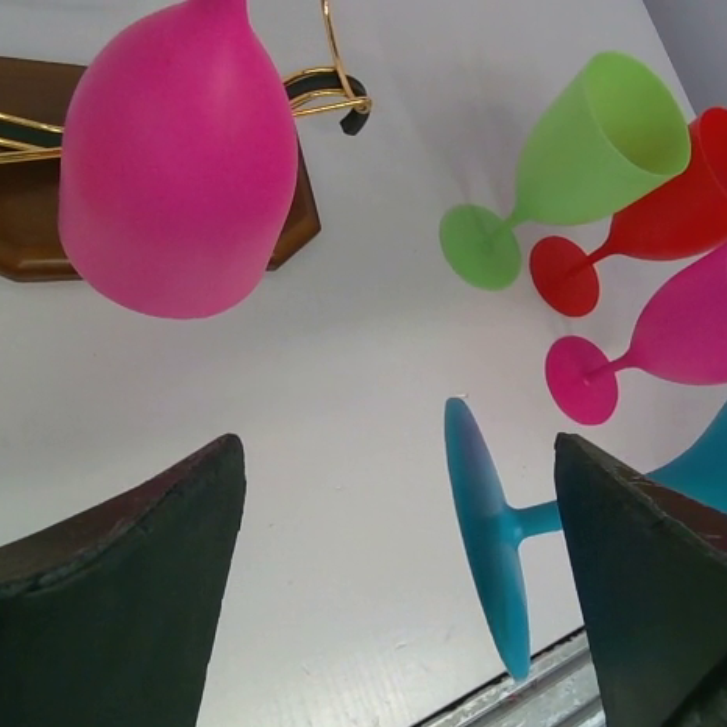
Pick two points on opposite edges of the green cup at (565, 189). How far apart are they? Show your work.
Physical span ≈ 18.4 cm
Edge pixels: (475, 286), (664, 85)
Apparent span = √((664 − 475)² + (286 − 85)²) = 276 px
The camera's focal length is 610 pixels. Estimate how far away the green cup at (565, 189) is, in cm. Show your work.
Depth = focal length × physical span ÷ apparent span = 610 × 18.4 ÷ 276 = 40.7 cm
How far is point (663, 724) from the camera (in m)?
0.088
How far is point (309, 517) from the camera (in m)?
0.358
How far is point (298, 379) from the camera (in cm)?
38.1
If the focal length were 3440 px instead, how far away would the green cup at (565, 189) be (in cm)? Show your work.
Depth = focal length × physical span ÷ apparent span = 3440 × 18.4 ÷ 276 = 229.3 cm
